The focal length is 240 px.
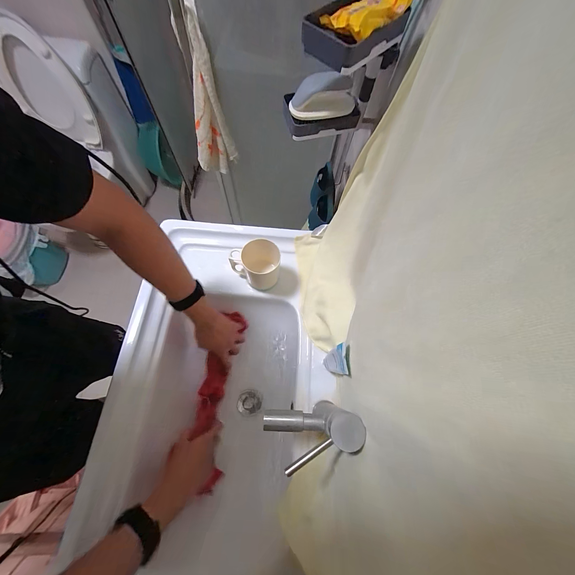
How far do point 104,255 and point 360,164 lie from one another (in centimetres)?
145.4

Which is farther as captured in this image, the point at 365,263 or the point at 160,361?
the point at 160,361

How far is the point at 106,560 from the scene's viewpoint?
0.279 meters

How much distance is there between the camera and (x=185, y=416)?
551 mm

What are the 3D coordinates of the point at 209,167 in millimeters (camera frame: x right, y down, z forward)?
(-243, -376, 758)

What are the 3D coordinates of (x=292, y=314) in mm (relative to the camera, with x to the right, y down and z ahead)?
(12, 69, 611)

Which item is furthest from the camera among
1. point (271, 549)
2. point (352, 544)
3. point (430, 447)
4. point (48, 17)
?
point (48, 17)

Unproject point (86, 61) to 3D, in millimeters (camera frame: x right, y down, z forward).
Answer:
(-889, -998, 1073)

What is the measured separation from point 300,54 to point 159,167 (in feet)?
4.072

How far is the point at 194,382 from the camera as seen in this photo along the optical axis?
58.3 cm

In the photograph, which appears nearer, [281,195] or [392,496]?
[392,496]

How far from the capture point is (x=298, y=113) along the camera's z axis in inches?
16.02

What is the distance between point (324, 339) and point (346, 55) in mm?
444

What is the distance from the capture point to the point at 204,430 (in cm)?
47.3

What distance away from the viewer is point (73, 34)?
1070 mm

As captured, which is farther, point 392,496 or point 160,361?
point 160,361

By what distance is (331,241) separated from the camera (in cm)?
52.3

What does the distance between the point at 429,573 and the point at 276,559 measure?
27.6cm

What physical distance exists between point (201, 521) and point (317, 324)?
1.366ft

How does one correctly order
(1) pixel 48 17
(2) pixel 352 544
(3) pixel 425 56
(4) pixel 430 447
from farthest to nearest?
(1) pixel 48 17
(4) pixel 430 447
(2) pixel 352 544
(3) pixel 425 56

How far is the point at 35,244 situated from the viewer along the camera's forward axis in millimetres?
1157

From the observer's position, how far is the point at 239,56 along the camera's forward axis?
0.648m

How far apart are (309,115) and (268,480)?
0.698 m
